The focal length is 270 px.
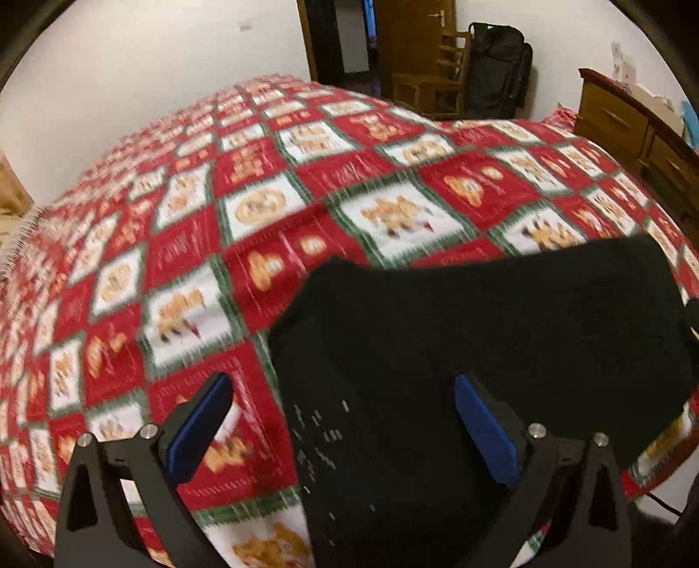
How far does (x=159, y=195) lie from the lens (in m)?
0.32

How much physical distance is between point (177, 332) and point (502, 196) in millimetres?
295

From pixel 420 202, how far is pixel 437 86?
1740 mm

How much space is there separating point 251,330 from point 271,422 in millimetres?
62

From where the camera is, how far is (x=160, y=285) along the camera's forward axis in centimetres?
20.7

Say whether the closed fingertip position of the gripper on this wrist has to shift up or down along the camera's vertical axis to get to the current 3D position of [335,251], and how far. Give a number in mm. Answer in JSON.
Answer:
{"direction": "up", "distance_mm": 68}

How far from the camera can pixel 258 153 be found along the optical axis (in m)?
0.32

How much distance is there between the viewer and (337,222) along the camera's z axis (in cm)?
21.2

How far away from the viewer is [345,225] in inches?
8.21

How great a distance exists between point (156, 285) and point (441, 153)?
0.33 meters

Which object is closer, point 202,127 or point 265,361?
point 265,361

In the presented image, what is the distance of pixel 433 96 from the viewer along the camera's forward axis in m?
1.47

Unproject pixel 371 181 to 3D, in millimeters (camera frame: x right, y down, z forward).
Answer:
(28, -109, 231)

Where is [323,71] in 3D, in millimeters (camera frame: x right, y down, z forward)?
(-250, -3027, 2617)

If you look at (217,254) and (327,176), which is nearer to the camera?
(217,254)

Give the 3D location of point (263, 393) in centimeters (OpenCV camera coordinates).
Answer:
(-4.7, 5.7, 14.7)

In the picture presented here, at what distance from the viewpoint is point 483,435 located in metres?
0.07

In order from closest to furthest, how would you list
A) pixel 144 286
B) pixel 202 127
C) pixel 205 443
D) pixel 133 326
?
pixel 205 443 → pixel 133 326 → pixel 144 286 → pixel 202 127

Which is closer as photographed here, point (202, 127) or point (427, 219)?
point (427, 219)

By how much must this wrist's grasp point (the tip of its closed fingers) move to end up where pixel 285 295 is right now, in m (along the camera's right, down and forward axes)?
(-0.038, -0.036, 0.049)

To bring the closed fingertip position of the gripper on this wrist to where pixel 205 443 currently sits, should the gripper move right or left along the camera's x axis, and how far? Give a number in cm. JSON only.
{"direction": "left", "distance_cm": 4.9}

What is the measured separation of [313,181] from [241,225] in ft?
0.28

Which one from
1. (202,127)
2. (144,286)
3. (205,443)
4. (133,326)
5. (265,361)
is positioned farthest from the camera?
(202,127)

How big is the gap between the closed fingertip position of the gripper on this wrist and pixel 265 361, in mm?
54

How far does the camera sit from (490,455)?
0.07m

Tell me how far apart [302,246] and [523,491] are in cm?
19.8

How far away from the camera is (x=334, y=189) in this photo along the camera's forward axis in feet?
0.79
